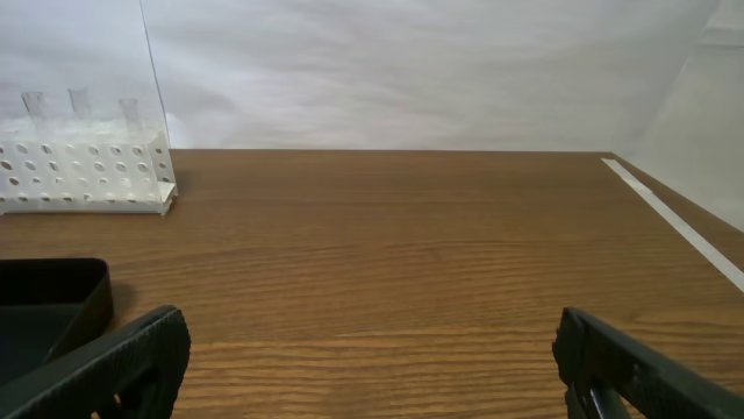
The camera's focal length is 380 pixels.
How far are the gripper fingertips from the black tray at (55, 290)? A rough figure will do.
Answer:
I'd put it at 33 centimetres.
